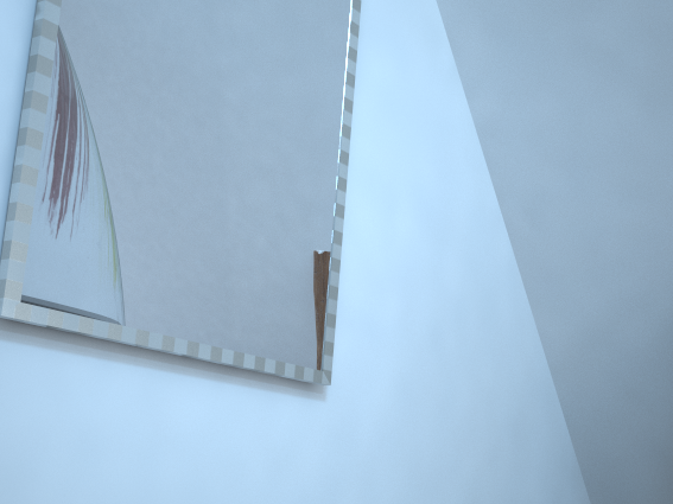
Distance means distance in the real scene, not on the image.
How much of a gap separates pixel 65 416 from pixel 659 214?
77.1 inches

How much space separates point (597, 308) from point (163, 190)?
1777 mm

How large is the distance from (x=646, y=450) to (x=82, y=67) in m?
2.45

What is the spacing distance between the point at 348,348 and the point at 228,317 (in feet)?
1.63

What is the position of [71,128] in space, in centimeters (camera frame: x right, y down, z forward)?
(-51, -24, 208)

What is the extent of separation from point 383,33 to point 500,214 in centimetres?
80

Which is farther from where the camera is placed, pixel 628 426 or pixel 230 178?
pixel 628 426

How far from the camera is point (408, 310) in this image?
3.02 meters

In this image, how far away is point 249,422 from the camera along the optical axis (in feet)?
8.06

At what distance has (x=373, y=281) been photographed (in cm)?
289

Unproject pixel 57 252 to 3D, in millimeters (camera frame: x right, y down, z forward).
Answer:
(-528, 1, 2028)

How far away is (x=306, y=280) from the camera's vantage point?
8.57 feet

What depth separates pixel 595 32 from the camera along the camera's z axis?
305 centimetres

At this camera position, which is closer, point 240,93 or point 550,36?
point 240,93

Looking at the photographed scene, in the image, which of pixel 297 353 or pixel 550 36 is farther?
pixel 550 36

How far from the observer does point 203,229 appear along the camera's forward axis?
2.34 metres

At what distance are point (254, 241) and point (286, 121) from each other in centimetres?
33

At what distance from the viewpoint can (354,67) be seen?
2840 mm

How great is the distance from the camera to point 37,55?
2.03 metres

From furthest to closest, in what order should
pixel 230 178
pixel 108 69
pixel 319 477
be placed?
pixel 319 477, pixel 230 178, pixel 108 69

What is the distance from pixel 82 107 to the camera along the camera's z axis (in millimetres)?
2106

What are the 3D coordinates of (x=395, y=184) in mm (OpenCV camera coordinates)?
(171, -193, 3020)

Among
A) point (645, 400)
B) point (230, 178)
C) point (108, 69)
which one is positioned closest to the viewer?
point (108, 69)
